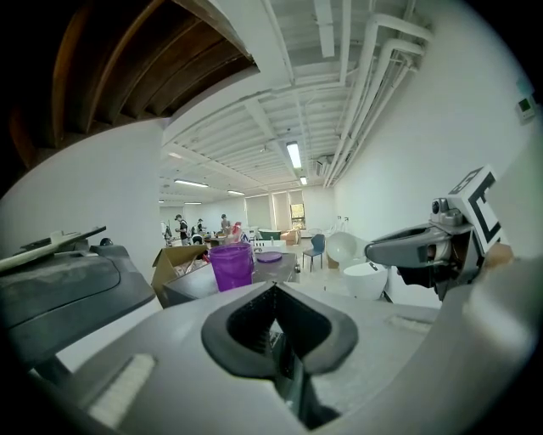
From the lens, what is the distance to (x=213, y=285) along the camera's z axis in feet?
1.572

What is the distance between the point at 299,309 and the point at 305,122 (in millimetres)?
2413

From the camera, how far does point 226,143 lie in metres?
2.198

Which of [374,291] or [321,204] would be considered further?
[321,204]

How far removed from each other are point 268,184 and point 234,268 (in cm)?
427.8

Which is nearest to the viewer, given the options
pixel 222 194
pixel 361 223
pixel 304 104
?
pixel 304 104

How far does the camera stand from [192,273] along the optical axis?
592 mm

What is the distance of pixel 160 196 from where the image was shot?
363.2cm

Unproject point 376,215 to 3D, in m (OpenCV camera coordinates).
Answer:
(1.763, -0.065, 1.839)

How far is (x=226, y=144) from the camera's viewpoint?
2.253 m

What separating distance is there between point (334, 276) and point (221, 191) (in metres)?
4.202

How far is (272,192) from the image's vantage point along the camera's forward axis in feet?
15.144

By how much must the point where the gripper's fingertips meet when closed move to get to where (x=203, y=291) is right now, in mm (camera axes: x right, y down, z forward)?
(-276, 227, 312)

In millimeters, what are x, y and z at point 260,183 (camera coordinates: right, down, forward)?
(-416, -1254, 4455)

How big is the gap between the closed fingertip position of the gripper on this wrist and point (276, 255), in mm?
724

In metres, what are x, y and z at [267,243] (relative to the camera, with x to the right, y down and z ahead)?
(-0.135, 0.662, 3.456)

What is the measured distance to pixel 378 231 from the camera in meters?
1.777

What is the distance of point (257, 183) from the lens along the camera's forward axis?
4.444 metres

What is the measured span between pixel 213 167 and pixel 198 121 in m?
1.725

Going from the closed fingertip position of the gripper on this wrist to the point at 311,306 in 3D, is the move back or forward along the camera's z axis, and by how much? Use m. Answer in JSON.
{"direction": "back", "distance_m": 0.048}

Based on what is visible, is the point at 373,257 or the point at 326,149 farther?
the point at 326,149

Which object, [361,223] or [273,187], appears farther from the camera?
[273,187]

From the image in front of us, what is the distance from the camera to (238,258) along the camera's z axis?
404 millimetres

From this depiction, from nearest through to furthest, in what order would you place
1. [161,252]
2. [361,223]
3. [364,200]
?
[161,252] → [364,200] → [361,223]

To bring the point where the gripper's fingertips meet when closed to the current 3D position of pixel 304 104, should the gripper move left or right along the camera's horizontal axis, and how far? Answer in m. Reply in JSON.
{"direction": "right", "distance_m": 0.419}

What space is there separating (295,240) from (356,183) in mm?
2918

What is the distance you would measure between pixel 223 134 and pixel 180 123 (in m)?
0.864
